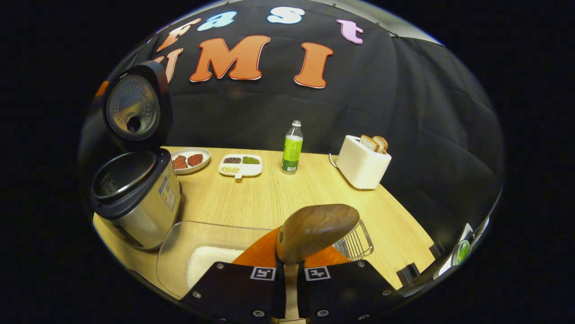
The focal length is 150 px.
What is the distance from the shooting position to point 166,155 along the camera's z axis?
0.719 feet

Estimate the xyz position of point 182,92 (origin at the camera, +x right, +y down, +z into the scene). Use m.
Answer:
(-0.522, -0.403, 0.468)

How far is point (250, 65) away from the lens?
1.512 ft

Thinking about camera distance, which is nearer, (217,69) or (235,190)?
(235,190)

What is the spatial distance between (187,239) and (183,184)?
10.41 inches

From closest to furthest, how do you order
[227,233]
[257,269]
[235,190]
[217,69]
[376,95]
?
1. [257,269]
2. [227,233]
3. [235,190]
4. [217,69]
5. [376,95]

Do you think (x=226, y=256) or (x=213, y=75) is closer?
(x=226, y=256)

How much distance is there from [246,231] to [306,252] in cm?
14.2

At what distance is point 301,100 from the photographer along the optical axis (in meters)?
0.59

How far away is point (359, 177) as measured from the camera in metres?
0.44

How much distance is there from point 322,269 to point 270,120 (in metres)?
0.65

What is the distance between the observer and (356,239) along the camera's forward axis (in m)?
0.26

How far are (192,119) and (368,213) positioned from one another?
84.0cm

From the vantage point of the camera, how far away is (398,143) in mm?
630

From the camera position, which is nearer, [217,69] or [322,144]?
[217,69]

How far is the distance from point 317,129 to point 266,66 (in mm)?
425

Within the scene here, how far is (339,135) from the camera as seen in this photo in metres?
0.71

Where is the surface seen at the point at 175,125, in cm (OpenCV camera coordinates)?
(-59.0, -23.3, 54.6)

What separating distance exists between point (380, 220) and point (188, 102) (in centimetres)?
92.5

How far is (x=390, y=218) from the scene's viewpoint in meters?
0.33

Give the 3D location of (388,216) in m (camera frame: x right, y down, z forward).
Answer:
(0.307, 0.178, 0.335)

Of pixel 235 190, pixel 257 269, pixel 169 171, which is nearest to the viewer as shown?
pixel 257 269

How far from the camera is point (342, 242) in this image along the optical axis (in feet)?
0.84
